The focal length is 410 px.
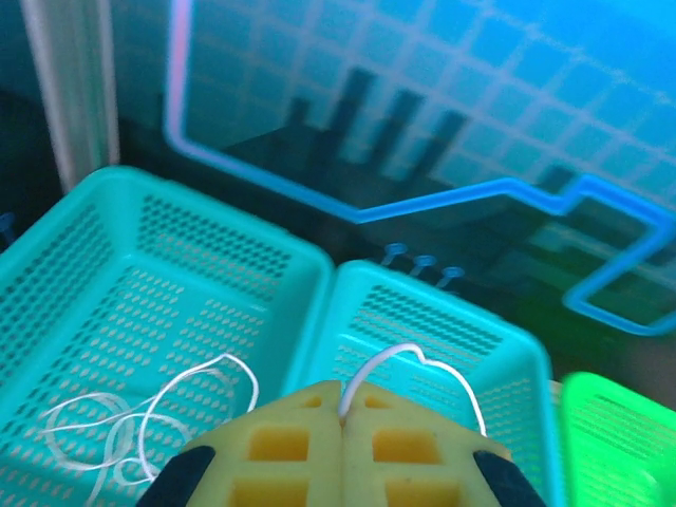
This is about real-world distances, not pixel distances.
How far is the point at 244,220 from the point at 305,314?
121mm

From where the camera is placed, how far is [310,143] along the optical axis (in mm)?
387

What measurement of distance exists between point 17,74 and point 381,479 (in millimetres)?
399

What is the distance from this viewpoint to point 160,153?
429 mm

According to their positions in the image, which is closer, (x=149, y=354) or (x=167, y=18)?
(x=167, y=18)

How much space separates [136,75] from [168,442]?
1.110 feet

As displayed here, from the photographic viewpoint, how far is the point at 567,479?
400 millimetres

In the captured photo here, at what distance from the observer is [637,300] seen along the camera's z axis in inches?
18.00

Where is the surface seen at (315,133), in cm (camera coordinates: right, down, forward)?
(-2.1, -11.0, 38.0)

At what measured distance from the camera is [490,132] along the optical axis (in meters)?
0.35

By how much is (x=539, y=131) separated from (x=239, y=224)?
298mm

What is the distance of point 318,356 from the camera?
37.5 centimetres

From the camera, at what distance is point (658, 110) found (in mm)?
312

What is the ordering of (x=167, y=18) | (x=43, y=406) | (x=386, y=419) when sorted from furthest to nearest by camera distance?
(x=43, y=406), (x=167, y=18), (x=386, y=419)

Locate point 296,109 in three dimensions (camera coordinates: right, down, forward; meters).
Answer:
(-0.037, -0.128, 0.366)

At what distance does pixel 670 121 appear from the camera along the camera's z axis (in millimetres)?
317

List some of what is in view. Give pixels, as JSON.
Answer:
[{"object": "white cable", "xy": [438, 364]}]

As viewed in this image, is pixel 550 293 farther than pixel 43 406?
Yes
